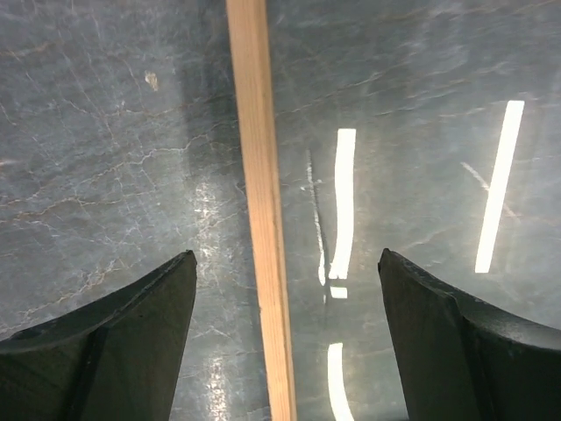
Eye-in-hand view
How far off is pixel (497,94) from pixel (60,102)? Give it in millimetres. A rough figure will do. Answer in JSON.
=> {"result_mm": 261}
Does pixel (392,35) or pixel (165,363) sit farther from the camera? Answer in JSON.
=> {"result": "pixel (392,35)"}
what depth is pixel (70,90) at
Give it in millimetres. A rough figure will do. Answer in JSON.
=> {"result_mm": 212}
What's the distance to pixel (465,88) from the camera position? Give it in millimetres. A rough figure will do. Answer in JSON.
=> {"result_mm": 231}
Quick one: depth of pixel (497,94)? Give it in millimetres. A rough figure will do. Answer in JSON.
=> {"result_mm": 234}
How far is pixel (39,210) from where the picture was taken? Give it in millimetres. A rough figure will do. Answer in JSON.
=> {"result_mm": 234}
